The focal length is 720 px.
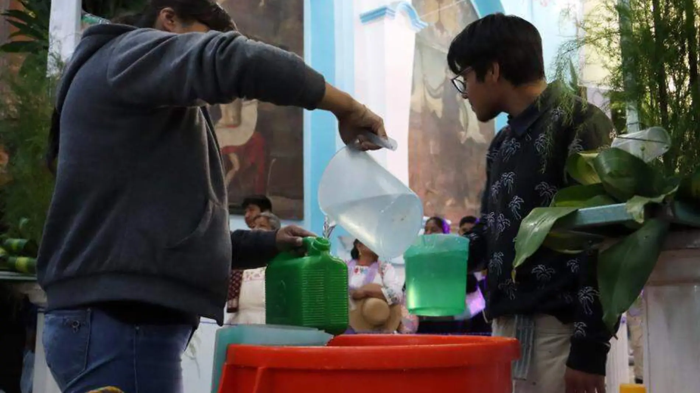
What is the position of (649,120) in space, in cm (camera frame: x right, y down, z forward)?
(48, -12, 115)

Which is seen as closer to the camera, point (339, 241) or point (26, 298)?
point (26, 298)

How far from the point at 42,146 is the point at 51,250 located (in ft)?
5.89

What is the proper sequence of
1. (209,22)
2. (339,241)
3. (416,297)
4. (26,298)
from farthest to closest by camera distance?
(339,241)
(26,298)
(416,297)
(209,22)

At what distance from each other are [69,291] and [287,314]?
0.41 metres

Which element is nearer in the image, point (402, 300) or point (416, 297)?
point (416, 297)

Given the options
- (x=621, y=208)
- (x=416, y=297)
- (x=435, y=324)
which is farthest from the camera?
(x=435, y=324)

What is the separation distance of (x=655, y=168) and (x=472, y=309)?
3.61 meters

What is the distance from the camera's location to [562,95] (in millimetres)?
1359

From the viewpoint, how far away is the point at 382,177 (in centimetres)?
154

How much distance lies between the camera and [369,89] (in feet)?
22.5

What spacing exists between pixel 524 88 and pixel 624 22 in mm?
493

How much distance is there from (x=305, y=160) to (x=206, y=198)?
5.24 meters

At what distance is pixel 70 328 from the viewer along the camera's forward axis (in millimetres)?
1120

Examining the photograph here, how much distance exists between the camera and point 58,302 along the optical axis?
1142 millimetres

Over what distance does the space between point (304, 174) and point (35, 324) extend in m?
3.55

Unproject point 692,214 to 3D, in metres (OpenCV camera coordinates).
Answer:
(0.47, 0.03, 1.00)

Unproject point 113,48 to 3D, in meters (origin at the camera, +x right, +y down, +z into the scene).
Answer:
(-0.38, -0.24, 1.16)

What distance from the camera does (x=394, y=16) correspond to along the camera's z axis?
6.93 m

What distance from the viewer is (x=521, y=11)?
816 cm

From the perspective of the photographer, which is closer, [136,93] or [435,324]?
[136,93]

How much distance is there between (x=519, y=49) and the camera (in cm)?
169

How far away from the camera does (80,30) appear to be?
296 centimetres
